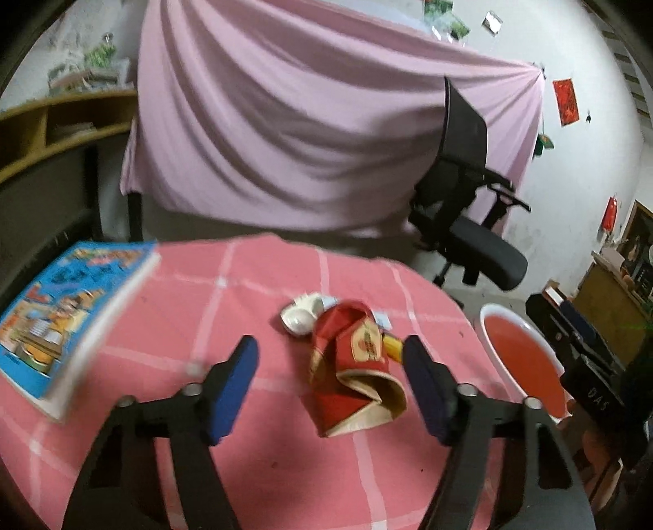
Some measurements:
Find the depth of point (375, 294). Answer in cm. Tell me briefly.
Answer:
The camera sees point (375, 294) at a depth of 28.1 centimeters.
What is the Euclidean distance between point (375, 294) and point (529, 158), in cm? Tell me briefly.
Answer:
The actual distance between point (375, 294) and point (529, 158) is close to 132.9 centimeters.
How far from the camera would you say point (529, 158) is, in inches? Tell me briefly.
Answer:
The estimated depth of point (529, 158) from the camera is 34.8 inches.
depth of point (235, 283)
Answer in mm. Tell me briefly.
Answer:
The z-distance from the camera to point (235, 283) is 225 millimeters.
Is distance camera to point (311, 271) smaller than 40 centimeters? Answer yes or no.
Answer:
yes
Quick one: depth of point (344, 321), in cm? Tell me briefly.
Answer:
The z-distance from the camera to point (344, 321) is 17.6 centimeters.
